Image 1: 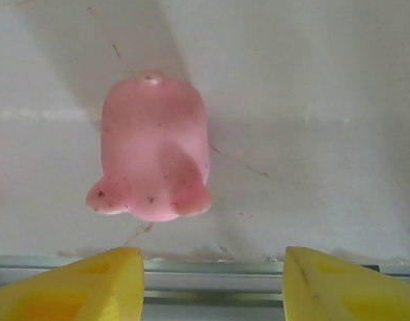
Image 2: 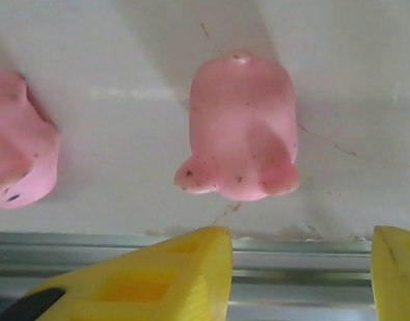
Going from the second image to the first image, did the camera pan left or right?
right
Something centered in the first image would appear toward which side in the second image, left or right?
right
